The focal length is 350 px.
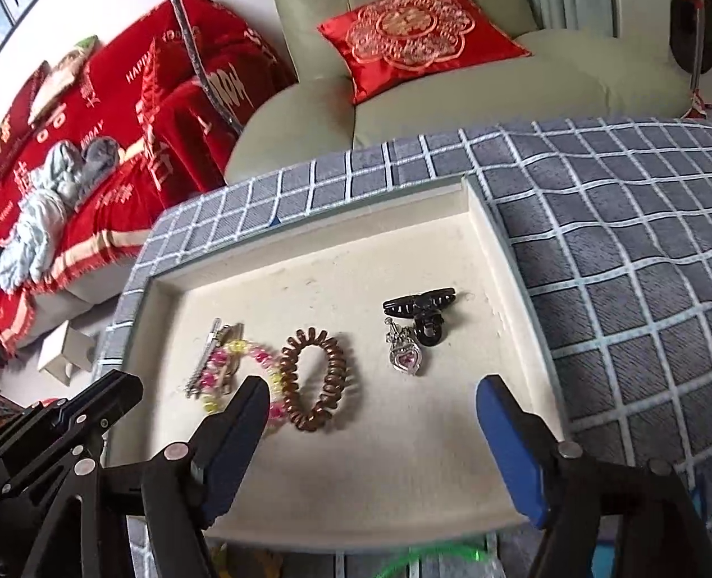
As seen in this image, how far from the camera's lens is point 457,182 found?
0.732ft

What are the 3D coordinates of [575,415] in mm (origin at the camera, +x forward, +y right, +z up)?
(144, 113, -66)

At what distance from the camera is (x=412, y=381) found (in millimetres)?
185

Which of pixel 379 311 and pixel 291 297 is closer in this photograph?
pixel 379 311

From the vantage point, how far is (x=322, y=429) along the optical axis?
0.606 ft

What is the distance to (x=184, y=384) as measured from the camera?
23.7cm

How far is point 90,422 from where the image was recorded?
0.127 metres

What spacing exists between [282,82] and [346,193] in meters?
1.190

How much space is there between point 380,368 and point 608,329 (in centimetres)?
13.9

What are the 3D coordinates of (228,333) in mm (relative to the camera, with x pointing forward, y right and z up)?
(248, -96, -33)

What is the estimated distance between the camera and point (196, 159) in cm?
72.7

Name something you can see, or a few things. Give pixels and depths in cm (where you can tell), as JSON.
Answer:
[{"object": "pink-and-yellow bead bracelet", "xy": [246, 365]}, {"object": "heart pendant", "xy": [406, 356], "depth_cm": 19.1}, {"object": "silver hair clip", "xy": [204, 356], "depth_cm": 23.3}, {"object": "brown spiral hair tie", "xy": [316, 379]}, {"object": "cream tray", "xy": [325, 258], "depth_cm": 26.1}]

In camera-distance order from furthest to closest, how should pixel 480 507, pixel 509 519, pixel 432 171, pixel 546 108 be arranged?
1. pixel 546 108
2. pixel 432 171
3. pixel 480 507
4. pixel 509 519

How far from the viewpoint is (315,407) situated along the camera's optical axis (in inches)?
7.07

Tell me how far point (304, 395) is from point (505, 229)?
175 millimetres

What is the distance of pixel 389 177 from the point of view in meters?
0.304

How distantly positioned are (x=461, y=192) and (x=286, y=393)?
17.6 cm

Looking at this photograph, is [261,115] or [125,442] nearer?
[125,442]
